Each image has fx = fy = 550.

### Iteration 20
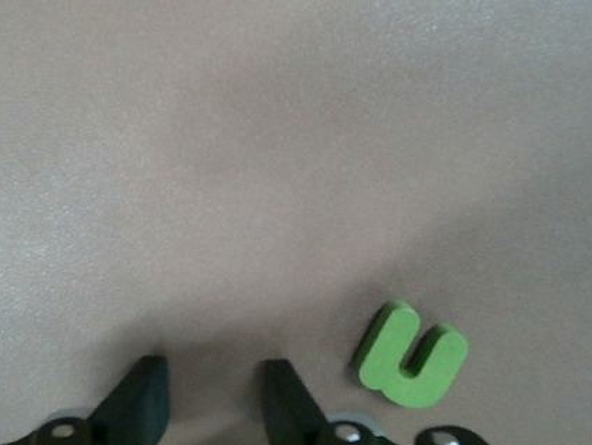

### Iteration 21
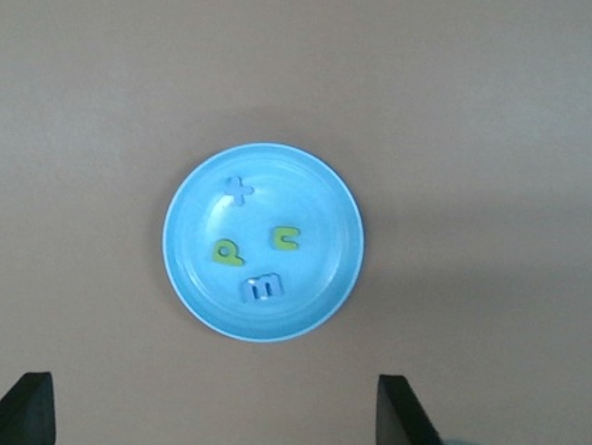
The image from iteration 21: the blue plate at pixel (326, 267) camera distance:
57.6 cm
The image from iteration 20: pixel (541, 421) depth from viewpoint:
16.1 cm
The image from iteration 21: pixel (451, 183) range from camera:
59.0 cm
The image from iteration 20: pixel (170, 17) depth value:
14.3 cm
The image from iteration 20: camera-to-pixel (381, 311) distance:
15.4 cm
